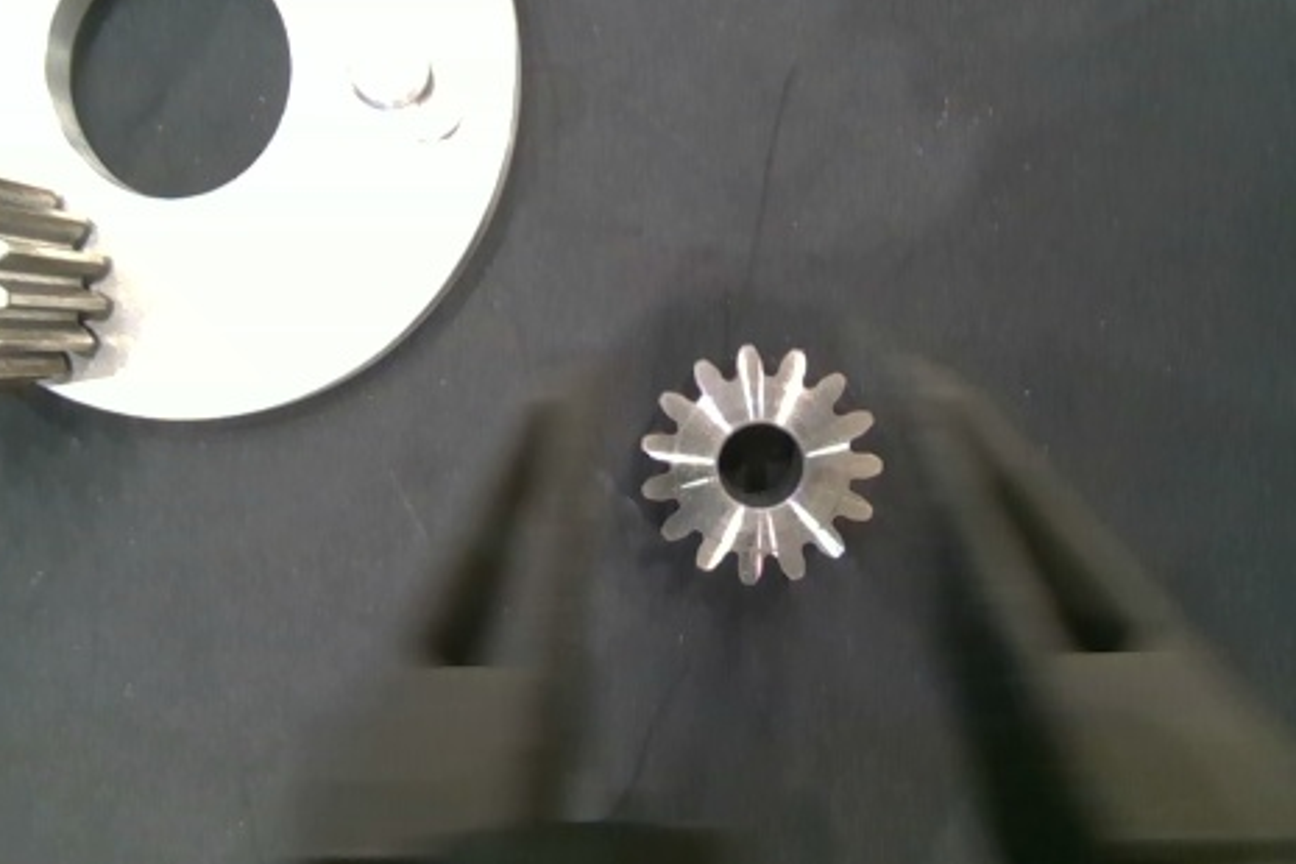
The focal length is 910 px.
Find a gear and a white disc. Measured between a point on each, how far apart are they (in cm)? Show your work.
Gear: pixel (756, 452), depth ≈ 16.7 cm
White disc: pixel (280, 274), depth ≈ 17.9 cm
Difference in the image plane ≈ 10.0 cm
Depth difference = 17.9 − 16.7 = 1.2 cm
Distance = √(difference in the image plane² + depth difference²) = √(10.0² + 1.2²) = 10.1 cm
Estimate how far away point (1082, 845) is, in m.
0.068
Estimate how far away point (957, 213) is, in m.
0.176
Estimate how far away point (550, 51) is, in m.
0.179
